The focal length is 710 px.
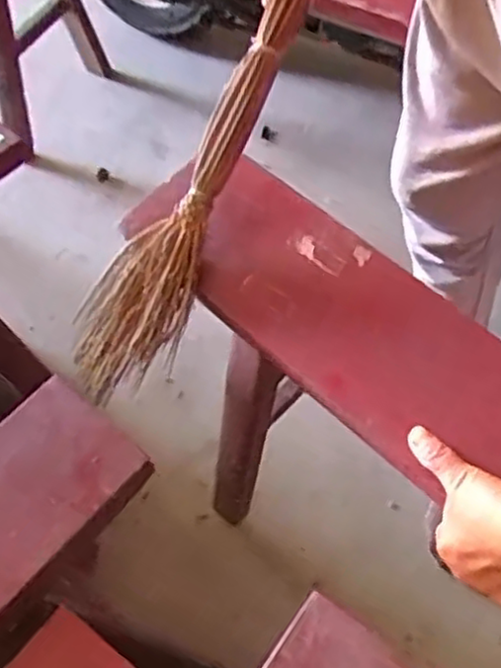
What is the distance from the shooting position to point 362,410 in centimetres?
55.5

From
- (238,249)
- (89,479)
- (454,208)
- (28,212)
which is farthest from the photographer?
(28,212)

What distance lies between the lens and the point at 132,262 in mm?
622

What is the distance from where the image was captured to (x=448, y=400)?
1.800ft

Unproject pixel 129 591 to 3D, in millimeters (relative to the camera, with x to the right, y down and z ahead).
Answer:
(-155, 330, 896)

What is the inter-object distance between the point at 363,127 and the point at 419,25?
1.524 metres

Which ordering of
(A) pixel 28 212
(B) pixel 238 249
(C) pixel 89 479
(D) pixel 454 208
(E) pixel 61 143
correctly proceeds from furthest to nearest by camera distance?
(E) pixel 61 143 > (A) pixel 28 212 > (D) pixel 454 208 > (B) pixel 238 249 > (C) pixel 89 479

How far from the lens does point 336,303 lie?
0.597 meters

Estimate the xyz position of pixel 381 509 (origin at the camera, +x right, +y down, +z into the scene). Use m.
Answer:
(0.187, 0.249, 0.997)

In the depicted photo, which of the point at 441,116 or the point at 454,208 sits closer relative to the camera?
the point at 441,116

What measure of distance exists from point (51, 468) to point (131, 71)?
1.069 meters

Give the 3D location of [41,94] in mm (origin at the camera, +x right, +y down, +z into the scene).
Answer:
(-374, -426, 1299)

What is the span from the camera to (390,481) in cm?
101.8

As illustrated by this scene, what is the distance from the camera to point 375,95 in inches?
83.74

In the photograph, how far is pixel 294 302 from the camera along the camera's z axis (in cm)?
59.8

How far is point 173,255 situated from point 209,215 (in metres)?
0.046

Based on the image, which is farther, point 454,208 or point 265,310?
point 454,208

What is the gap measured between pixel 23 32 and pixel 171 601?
3.036 feet

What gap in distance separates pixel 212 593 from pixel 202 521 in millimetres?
104

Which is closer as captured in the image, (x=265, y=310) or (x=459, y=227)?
(x=265, y=310)

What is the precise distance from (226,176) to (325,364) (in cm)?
18.2

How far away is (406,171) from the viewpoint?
70.8 cm

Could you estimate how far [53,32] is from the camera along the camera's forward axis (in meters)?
1.328
